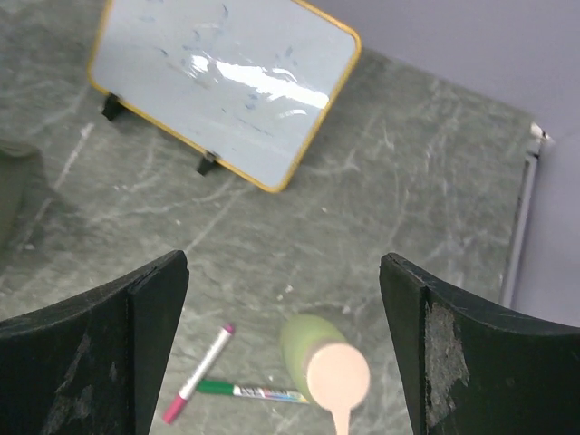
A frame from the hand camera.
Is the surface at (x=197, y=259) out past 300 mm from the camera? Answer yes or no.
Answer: yes
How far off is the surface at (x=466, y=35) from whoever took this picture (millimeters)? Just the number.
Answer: 472
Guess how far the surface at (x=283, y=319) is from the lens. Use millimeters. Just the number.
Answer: 442
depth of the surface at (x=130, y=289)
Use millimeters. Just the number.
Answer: 96
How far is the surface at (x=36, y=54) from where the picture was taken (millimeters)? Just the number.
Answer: 492
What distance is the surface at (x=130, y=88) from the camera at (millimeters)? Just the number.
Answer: 453
